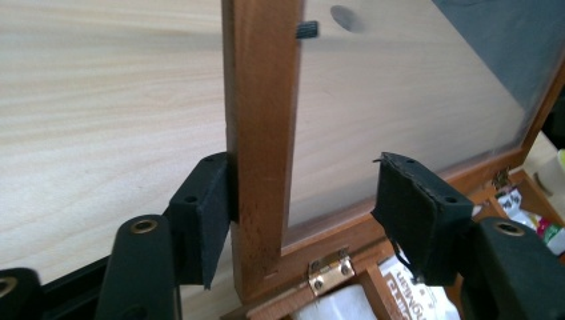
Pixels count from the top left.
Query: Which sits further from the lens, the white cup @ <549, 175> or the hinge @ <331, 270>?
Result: The white cup
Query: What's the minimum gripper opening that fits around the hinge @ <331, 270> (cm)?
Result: 1.3 cm
